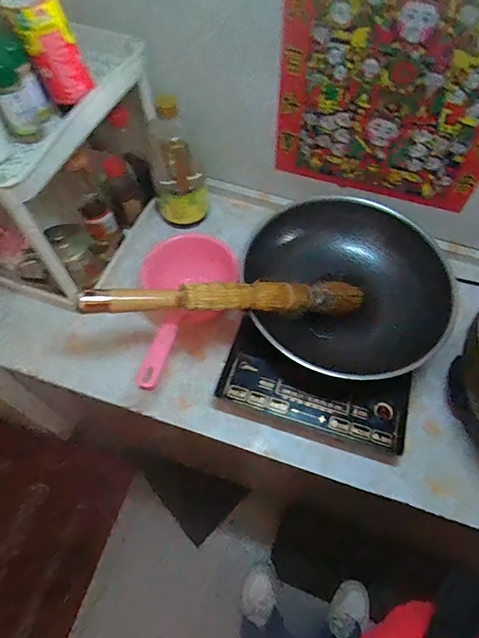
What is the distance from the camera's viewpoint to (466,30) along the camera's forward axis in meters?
0.43

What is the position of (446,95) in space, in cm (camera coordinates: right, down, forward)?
(28.5, -30.8, 50.8)

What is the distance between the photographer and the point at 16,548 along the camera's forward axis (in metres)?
1.16

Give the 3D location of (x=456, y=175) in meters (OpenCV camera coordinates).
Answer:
(0.353, -0.234, 0.609)

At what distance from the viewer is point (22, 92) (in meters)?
0.51

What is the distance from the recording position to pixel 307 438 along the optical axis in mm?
628

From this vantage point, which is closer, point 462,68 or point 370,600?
point 462,68

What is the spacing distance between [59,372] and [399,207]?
0.65 meters

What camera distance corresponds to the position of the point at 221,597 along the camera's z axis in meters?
1.18

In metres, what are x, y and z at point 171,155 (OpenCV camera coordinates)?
(-0.110, -0.271, 0.655)

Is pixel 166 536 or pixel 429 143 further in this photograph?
pixel 166 536

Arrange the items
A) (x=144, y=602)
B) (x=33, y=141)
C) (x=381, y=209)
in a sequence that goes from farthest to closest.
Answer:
(x=144, y=602)
(x=381, y=209)
(x=33, y=141)

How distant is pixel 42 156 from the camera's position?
1.750 feet

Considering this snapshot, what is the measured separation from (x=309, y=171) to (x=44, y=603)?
4.066ft

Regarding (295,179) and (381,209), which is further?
(295,179)

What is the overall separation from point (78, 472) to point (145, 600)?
1.249 feet

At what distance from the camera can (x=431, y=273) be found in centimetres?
60.2

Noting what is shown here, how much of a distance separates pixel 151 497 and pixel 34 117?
1.03 m

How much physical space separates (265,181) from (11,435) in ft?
3.34

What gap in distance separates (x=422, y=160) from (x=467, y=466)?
47.0 cm

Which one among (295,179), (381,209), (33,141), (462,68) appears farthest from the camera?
(295,179)

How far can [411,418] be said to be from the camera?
63.4 cm

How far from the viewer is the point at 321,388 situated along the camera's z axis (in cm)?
60.9
